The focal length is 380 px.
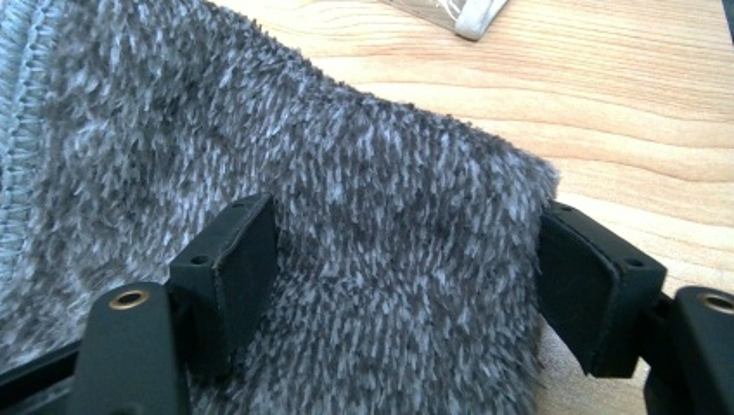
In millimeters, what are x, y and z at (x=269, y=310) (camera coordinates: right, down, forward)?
(-21, 22, 81)

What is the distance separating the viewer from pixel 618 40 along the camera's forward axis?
156 mm

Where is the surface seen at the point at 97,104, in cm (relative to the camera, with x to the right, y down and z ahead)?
(-6.3, -2.4, 8.7)

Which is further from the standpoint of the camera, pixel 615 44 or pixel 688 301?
pixel 615 44

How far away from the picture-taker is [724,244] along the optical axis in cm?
11.1

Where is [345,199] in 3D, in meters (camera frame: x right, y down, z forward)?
(-0.005, -0.002, 0.098)

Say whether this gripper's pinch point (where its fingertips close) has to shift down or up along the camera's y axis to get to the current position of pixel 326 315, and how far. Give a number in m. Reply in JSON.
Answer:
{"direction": "down", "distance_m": 0.020}

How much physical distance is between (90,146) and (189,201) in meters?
0.025

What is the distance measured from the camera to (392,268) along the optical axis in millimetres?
97

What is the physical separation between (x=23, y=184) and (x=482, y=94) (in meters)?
0.140

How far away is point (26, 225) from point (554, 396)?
134 millimetres

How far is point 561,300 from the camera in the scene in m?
0.078

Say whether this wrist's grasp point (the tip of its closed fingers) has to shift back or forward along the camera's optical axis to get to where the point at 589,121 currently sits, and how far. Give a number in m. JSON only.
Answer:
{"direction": "forward", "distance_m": 0.022}

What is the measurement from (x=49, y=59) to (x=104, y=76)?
10mm

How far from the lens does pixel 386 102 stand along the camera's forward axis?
102mm

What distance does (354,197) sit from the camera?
0.322 feet

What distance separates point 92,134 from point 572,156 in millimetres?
140

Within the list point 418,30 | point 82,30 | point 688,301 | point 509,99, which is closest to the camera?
point 688,301

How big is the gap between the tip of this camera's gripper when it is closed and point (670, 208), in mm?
87

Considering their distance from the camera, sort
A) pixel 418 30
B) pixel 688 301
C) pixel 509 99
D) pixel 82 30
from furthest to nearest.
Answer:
pixel 418 30, pixel 509 99, pixel 82 30, pixel 688 301

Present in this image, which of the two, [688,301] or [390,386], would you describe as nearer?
[688,301]

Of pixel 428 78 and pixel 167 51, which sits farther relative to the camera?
pixel 428 78

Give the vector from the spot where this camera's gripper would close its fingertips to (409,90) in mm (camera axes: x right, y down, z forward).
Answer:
(8, -51, 31)

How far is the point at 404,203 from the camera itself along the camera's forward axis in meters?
0.097

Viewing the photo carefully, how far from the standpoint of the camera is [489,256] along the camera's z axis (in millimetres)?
94

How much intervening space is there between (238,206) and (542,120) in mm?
110

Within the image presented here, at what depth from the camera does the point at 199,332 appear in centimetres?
6.5
